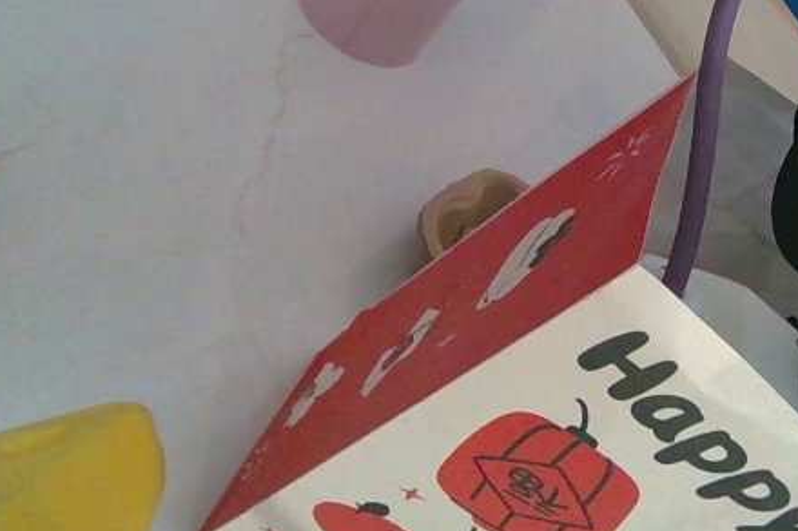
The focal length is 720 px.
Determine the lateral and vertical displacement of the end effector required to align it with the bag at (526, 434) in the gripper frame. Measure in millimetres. right: 4 / down: 61
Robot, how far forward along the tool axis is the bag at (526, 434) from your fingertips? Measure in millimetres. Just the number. 60
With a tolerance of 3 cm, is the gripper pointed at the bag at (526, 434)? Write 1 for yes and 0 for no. 0
